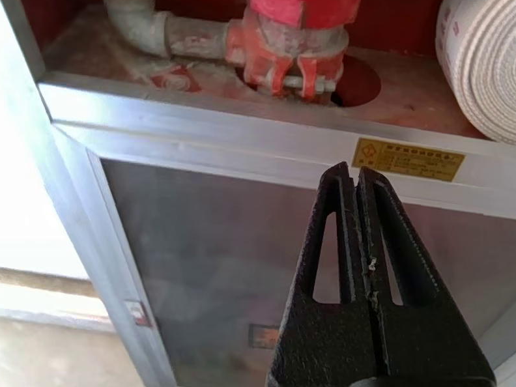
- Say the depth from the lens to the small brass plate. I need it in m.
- 0.370 meters
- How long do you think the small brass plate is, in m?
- 0.096 meters
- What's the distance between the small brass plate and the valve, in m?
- 0.152 meters
